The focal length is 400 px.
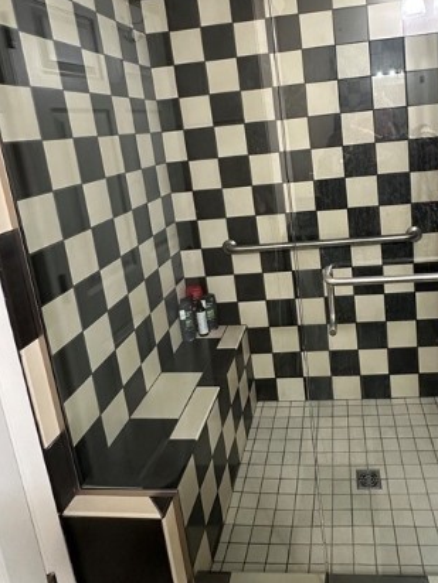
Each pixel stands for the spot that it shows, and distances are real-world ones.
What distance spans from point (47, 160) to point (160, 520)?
90cm

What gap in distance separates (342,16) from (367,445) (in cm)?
150

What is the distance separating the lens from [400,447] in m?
1.48

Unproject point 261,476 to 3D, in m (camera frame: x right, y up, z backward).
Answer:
(0.17, -0.61, -1.55)

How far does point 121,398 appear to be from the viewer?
1.39 m

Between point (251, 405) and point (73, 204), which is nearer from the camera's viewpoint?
point (73, 204)

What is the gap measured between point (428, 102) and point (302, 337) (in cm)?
93

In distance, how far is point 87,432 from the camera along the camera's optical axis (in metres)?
1.24

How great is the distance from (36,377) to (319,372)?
0.94 meters

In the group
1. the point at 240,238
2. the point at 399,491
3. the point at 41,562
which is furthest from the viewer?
the point at 240,238

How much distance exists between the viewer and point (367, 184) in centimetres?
133

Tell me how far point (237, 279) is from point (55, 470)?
886mm

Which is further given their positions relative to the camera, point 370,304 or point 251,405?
point 251,405

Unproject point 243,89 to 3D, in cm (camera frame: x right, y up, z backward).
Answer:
(9, 77, -142)

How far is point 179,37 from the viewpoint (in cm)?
142

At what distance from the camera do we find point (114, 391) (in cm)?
136

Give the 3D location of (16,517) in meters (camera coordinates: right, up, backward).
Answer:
(-0.40, -0.44, -1.04)

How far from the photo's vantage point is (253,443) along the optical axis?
5.51 feet

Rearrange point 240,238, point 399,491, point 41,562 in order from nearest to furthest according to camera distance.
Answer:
1. point 41,562
2. point 399,491
3. point 240,238

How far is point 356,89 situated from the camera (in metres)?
1.20

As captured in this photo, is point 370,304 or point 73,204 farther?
point 370,304

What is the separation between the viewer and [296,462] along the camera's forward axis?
5.07 ft

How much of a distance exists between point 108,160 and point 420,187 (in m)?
1.04
